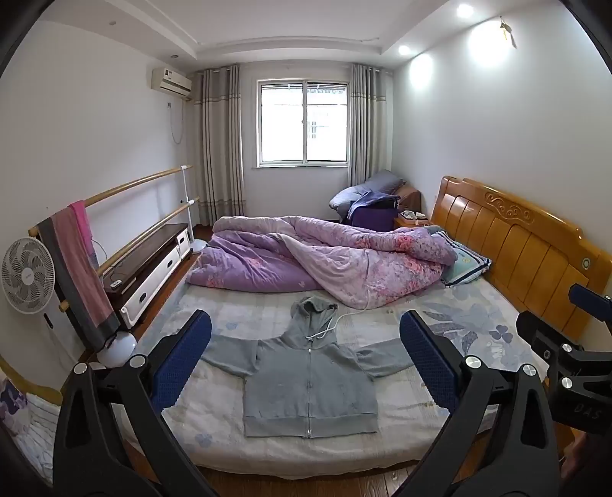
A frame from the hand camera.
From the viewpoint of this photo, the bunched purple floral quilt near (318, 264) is 131 cm away.
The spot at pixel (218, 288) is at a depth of 127 cm.
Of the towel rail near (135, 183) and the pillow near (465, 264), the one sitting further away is the towel rail.
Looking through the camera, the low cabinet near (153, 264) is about 186 cm away.
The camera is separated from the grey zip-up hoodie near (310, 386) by 74 cm.
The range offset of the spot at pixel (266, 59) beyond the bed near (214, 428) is 201 cm.
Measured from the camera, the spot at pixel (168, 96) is 223 cm away.
